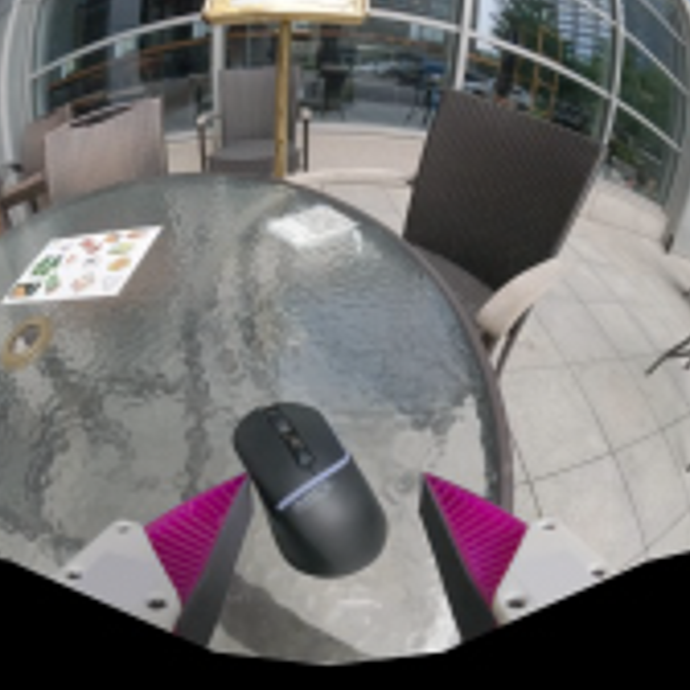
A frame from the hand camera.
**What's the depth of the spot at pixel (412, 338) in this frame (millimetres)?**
311 millimetres.

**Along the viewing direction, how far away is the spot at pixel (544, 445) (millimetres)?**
1115 millimetres.

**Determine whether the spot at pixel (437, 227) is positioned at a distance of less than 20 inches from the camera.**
No.

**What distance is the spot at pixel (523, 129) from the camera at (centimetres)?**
72.5 centimetres.

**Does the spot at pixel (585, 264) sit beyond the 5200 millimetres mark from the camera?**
No.

